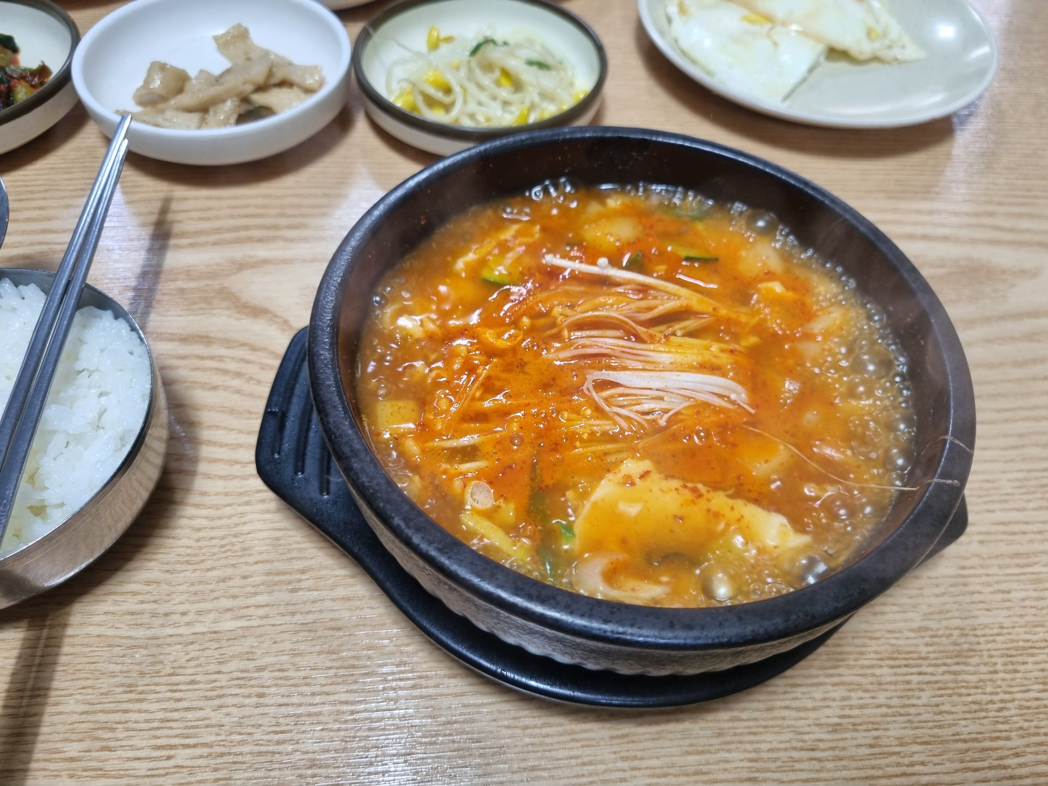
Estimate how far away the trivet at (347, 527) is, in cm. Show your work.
Edges: (274, 375), (798, 662)
True size ≈ 20.1 cm
Size in pixels = √((798 − 274)² + (662 − 375)²) = 597 px
Focal length ≈ 790 px
Depth = focal length × true size / size in pixels = 790 × 20.1 / 597 = 26.6 cm
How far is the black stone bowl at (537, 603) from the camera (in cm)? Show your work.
Edges: (312, 401), (974, 401)
True size ≈ 20.0 cm
Size in pixels = 974 − 312 = 662 px
Depth = focal length × true size / size in pixels = 790 × 20.0 / 662 = 23.9 cm
